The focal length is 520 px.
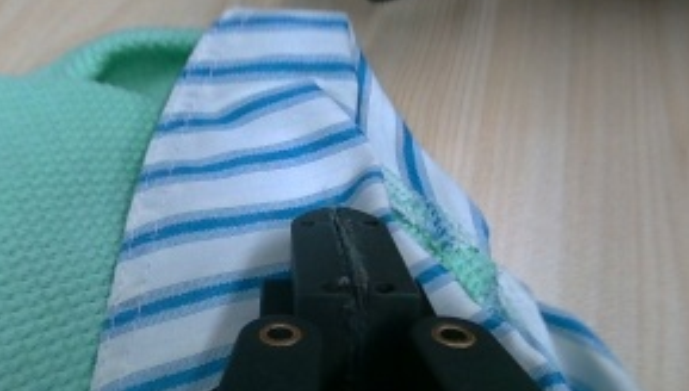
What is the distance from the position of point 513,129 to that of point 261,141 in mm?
92

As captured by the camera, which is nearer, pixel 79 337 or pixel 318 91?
pixel 79 337

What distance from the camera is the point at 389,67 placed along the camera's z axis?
17.2cm

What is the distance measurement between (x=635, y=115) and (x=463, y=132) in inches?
2.48

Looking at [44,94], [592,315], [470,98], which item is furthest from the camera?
[470,98]

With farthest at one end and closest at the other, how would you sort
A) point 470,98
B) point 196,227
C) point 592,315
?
point 470,98 > point 592,315 > point 196,227

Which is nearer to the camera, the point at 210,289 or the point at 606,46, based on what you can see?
the point at 210,289

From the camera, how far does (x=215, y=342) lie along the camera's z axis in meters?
0.089

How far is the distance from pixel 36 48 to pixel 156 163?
7.8cm

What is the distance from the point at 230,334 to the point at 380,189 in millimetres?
42

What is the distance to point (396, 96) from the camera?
0.548ft

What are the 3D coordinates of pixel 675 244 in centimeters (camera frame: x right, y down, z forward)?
(9.7, 1.5, 16.2)

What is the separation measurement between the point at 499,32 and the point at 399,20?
0.118 ft

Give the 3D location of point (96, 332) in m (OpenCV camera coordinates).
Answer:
(-0.044, 0.024, 0.086)

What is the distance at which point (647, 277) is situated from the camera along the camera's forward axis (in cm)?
15.4

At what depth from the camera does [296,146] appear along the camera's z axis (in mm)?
114

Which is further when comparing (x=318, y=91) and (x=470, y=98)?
(x=470, y=98)

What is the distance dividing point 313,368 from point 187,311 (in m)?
0.037

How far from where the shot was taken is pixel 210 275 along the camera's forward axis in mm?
94

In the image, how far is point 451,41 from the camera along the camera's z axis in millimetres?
184

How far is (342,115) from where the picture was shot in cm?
11.8

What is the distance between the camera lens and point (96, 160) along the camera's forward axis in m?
0.100

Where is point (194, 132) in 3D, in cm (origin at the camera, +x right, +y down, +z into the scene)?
(-3.3, -1.4, 11.0)
